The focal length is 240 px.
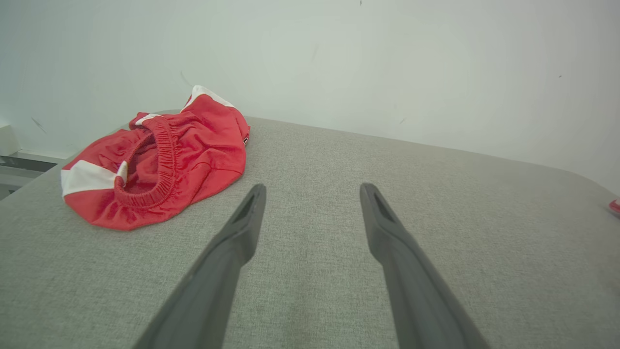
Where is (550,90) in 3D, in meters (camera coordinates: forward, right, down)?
(0.584, 0.635, -0.246)

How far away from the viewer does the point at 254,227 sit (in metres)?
0.087

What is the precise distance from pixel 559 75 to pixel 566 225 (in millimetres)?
514

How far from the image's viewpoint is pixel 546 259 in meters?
0.249

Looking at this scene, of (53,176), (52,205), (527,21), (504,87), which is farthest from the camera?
(504,87)

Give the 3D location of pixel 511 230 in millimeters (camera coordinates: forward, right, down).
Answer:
(275, 244, 57)

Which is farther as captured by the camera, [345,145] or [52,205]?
[345,145]

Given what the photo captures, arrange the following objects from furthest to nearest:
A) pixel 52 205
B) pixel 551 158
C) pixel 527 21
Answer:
pixel 551 158 > pixel 527 21 > pixel 52 205

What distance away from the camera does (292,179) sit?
29.0 cm

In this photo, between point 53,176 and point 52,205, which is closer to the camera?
point 52,205

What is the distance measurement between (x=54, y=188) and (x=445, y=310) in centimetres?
35.7

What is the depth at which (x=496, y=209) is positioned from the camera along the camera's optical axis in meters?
0.306

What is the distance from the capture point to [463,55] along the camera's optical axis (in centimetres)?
54.8

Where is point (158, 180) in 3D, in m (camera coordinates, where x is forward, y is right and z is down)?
(0.234, -0.155, -0.004)

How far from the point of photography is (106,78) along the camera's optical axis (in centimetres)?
58.5

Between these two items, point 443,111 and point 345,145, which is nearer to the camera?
point 345,145

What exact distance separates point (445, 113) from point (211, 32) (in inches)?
24.63

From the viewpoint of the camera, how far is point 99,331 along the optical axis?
0.150 meters

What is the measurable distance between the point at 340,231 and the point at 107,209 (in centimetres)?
22.2

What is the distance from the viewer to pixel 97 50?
1.804ft

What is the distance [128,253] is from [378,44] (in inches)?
24.00

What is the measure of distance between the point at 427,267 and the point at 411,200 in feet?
0.799

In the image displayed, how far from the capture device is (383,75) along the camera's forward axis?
0.579 meters
